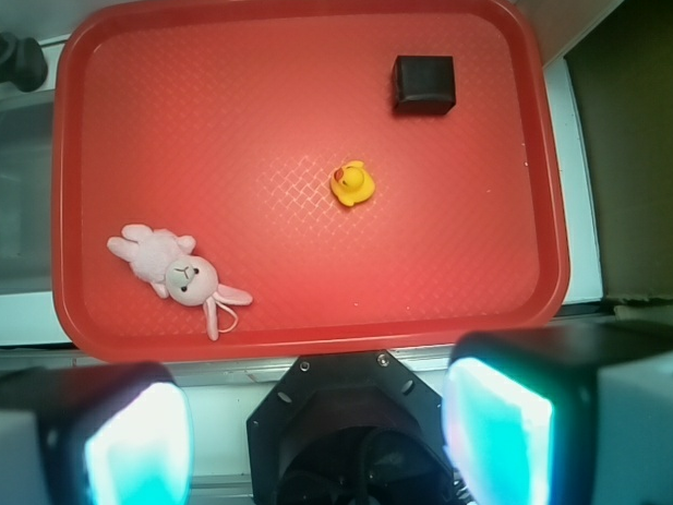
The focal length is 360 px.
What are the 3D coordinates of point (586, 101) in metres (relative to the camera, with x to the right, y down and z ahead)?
(0.220, -0.132, 0.307)

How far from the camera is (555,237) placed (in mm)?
288

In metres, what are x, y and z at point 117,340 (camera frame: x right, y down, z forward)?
(-0.171, 0.069, 0.267)

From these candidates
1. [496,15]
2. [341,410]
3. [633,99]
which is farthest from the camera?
[496,15]

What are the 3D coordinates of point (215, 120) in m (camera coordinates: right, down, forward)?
(-0.098, -0.107, 0.286)

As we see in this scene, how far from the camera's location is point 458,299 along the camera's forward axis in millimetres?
290

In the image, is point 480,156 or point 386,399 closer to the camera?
point 386,399

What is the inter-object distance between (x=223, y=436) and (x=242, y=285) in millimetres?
122

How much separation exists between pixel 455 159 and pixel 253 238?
6.92 inches

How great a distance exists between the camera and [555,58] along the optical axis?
0.29m

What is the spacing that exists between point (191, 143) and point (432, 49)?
0.22m

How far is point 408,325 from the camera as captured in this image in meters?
0.28

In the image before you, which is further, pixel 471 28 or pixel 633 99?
pixel 471 28

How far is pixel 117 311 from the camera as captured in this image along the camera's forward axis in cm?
27.3

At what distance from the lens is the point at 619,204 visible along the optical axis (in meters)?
0.29

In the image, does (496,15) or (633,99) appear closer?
(633,99)

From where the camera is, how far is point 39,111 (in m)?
0.28

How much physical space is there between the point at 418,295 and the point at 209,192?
0.18 meters

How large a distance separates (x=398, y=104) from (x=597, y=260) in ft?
0.72

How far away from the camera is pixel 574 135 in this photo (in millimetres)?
315

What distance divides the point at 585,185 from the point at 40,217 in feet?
1.54

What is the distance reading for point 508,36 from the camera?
1.005 ft

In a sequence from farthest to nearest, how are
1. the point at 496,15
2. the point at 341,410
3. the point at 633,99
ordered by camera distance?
the point at 496,15
the point at 633,99
the point at 341,410
